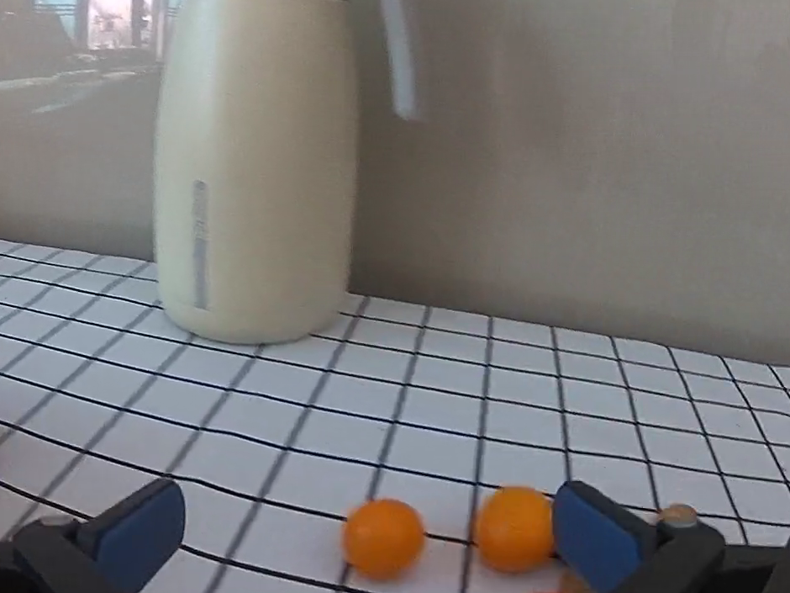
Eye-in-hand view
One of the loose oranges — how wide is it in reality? 0.032 m
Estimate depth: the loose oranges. 0.230 m
